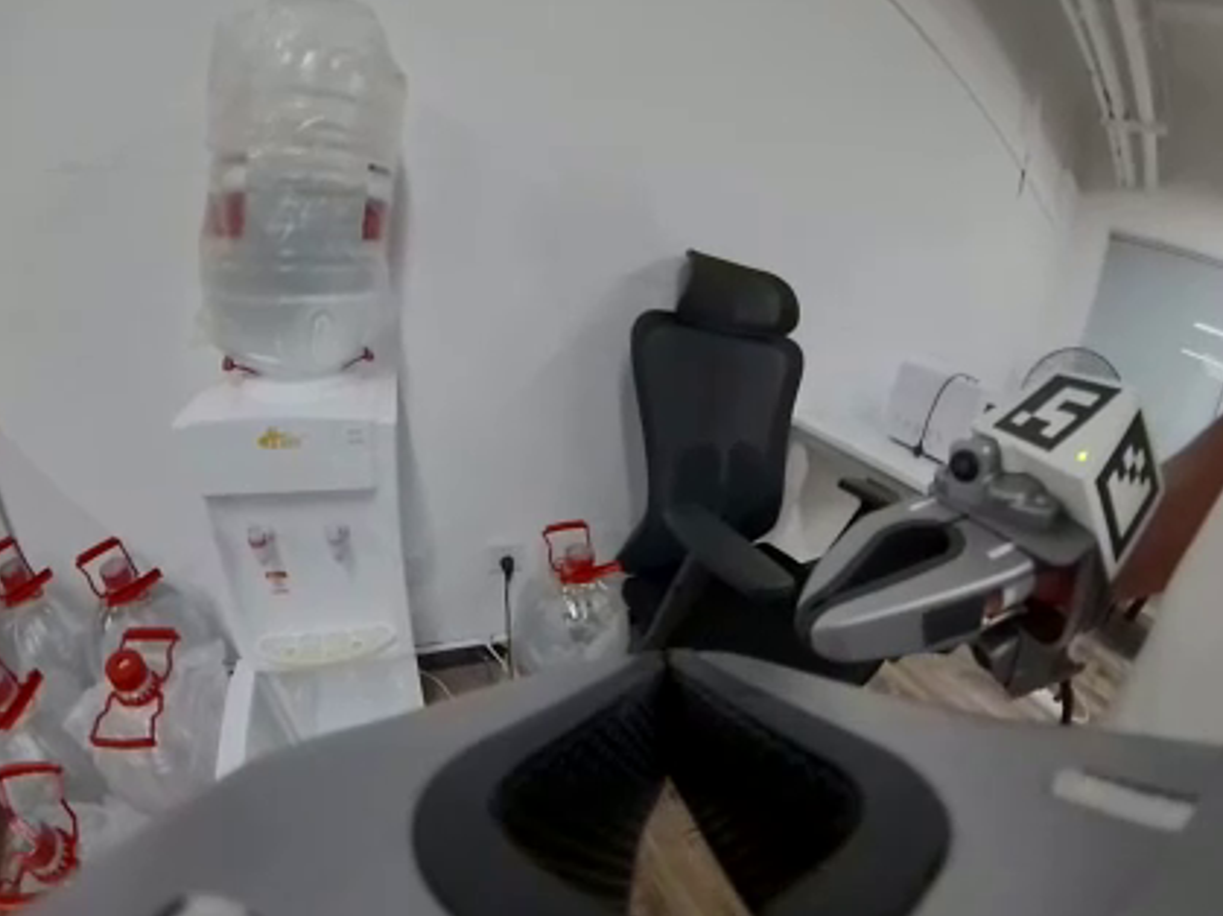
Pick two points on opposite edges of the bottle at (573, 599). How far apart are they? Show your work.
Real span ~ 21.6 cm
Edges: (521, 599), (620, 599)
Apparent span = 620 - 521 = 99 px
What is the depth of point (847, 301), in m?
1.291
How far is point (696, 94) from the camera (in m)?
0.839
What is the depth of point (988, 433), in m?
0.199
